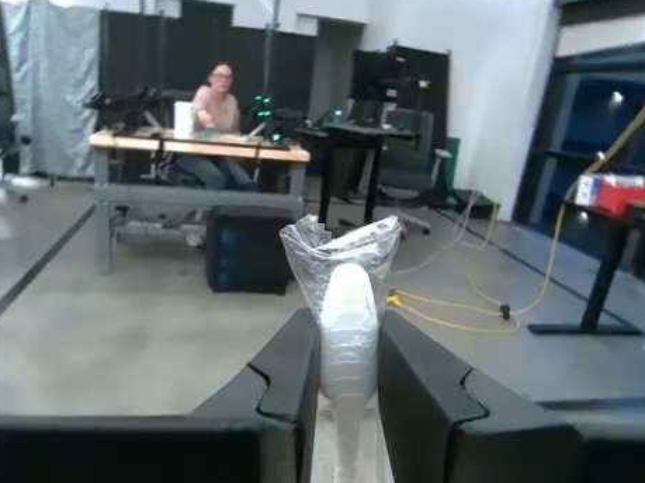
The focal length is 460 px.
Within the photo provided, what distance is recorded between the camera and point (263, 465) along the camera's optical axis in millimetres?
36

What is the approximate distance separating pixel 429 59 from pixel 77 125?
12.059 ft

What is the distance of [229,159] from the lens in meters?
2.88

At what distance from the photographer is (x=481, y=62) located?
503.9cm

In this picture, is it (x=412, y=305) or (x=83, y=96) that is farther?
(x=83, y=96)

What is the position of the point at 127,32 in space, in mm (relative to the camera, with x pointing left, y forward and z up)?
(1701, 3880, 1811)

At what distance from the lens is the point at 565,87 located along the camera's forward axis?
474.7 centimetres

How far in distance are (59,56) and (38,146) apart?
0.85 m

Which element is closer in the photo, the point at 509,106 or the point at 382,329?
the point at 382,329

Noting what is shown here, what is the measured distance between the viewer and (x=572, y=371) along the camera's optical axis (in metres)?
2.35

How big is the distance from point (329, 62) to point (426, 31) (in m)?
1.10

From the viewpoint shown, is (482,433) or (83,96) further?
(83,96)

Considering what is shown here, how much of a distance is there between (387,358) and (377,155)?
3.41 metres

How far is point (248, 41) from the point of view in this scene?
4.14 meters

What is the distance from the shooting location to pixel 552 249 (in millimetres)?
4394

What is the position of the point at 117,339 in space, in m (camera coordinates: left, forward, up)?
(0.957, 2.057, -0.455)

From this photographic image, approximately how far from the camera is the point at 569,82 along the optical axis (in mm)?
4693
